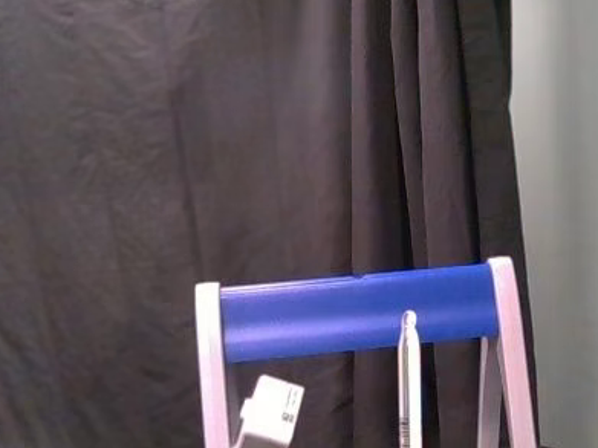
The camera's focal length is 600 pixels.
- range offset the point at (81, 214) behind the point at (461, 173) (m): 0.4
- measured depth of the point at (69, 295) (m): 1.3
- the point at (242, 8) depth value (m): 1.2
